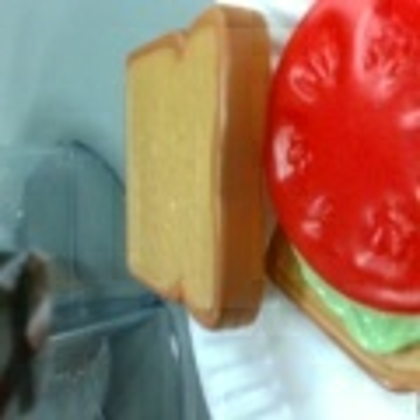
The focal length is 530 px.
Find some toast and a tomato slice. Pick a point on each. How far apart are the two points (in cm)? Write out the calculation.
Toast: pixel (197, 96), depth ~ 13.5 cm
Tomato slice: pixel (341, 162), depth ~ 11.2 cm
Gap across the image ~ 3.7 cm
Depth gap = 13.5 - 11.2 = 2.3 cm
Straight-line distance = sqrt(gap across the image**2 + depth gap**2) = sqrt(3.7**2 + 2.3**2) = 4.4 cm
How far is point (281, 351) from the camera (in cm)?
16.5
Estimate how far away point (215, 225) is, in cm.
13.0
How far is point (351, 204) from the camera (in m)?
0.111
